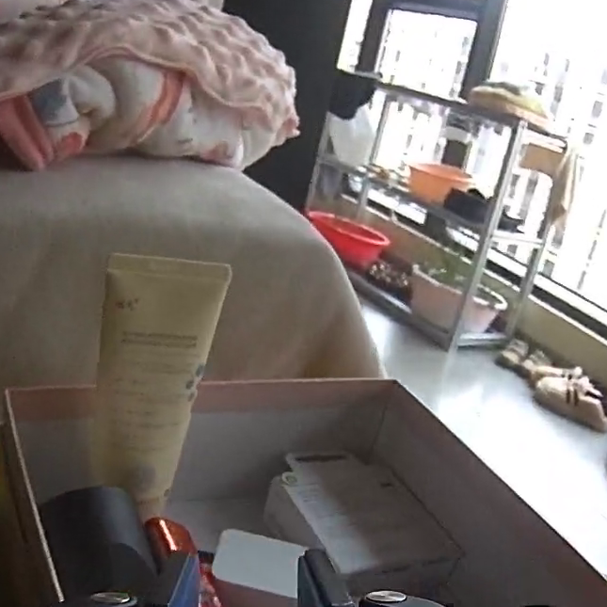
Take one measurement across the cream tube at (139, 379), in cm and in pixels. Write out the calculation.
Real size ≈ 4.0 cm
Endpoints: (97, 367), (196, 395)
Apparent size = √((196 - 97)² + (395 - 367)²) = 103 px
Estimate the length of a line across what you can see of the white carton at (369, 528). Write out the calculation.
Real size ≈ 9.1 cm
Endpoints: (284, 472), (445, 578)
Apparent size = √((445 - 284)² + (578 - 472)²) = 193 px
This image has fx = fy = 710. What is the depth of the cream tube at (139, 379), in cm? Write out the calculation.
Distance from the camera = focal length · real size / apparent size = 710 · 4.0 / 103 = 27.6 cm
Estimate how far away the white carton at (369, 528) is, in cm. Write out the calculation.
Distance from the camera = focal length · real size / apparent size = 710 · 9.1 / 193 = 33.5 cm
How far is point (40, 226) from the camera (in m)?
0.318
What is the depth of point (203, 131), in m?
0.419
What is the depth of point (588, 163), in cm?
216.4
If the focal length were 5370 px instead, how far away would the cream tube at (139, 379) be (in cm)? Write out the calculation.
Distance from the camera = focal length · real size / apparent size = 5370 · 4.0 / 103 = 208.5 cm
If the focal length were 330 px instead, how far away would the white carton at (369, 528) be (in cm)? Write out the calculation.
Distance from the camera = focal length · real size / apparent size = 330 · 9.1 / 193 = 15.6 cm
